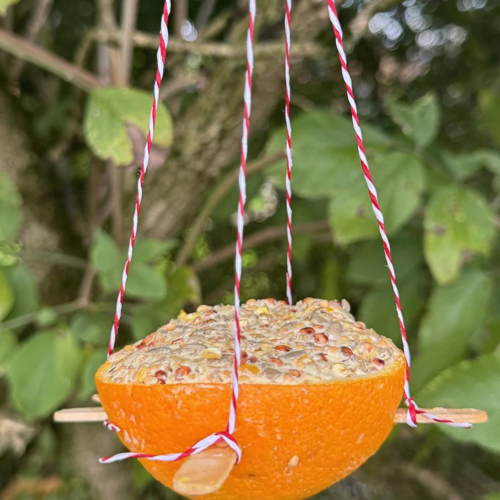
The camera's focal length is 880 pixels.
Camera-to-orange half range? (Unit: inches) Answer in a sentence.
Answer:
The range from the camera to the orange half is 8.1in.
Can u tell how long the wooden lollipop stick near <397, 418> is
(Unit: inches) Answer in a sentence.
Answer:
The object referred to as the wooden lollipop stick near <397, 418> is roughly 4.7in long.
What is the depth value of the wooden lollipop stick near <397, 418>? (Unit: inches) Answer in a sentence.
Answer:
From where the picture was taken, the wooden lollipop stick near <397, 418> is about 9.3in away.
